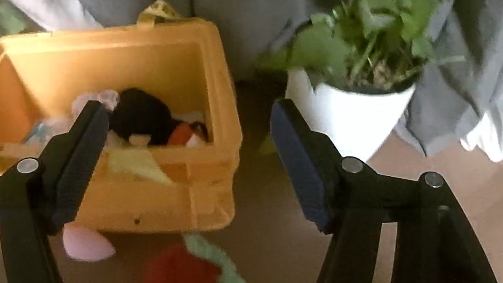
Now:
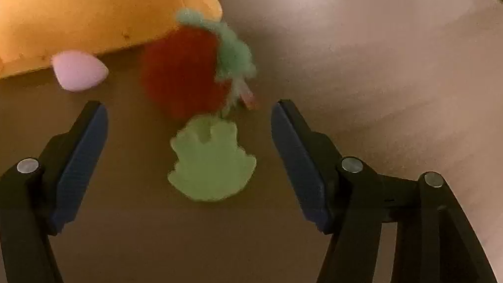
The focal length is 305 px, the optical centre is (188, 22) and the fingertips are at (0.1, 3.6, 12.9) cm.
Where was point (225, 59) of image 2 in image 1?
out of view
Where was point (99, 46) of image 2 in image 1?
[108, 224]
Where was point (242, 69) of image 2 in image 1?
out of view
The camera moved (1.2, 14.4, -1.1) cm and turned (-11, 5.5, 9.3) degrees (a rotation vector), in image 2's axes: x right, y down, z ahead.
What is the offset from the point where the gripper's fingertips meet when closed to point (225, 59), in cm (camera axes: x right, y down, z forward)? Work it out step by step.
In image 1: out of view, so can't triangulate
Depth: about 21.2 cm
Right of the camera = (x - centre x) * depth / focal length = (225 - 188) * 21.2 / 305 = 2.6 cm
Down from the camera = (y - centre y) * depth / focal length = (59 - 22) * 21.2 / 305 = 2.6 cm
Offset = (right, down, depth) - fingertips = (2.6, 2.6, 21.2) - (0.1, 3.6, 12.9) = (2.5, -1.0, 8.3) cm
Is that point where the fingertips would close? no
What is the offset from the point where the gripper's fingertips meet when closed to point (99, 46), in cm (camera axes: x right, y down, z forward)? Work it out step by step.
In image 1: (108, 224)
Lens distortion: too large to triangulate
Depth: about 29.7 cm
Right of the camera: about -9.0 cm
Down from the camera: about 2.4 cm
Offset = (right, down, depth) - fingertips = (-9.0, 2.4, 29.7) - (0.1, 3.6, 12.9) = (-9.1, -1.2, 16.8) cm
Is that point where the fingertips would close? no
